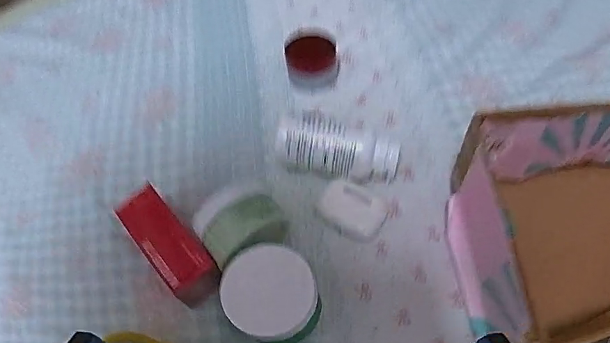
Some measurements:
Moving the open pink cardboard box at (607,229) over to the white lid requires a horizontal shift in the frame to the left.
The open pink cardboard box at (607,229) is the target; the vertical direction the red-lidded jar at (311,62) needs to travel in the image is down.
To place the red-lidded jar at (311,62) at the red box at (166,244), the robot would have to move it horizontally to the left in the image.
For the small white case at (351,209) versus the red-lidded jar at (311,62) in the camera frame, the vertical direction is down.
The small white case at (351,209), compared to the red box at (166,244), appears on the right side in the image.
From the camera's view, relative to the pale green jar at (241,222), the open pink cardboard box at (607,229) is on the right.
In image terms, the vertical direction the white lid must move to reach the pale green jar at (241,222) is up.
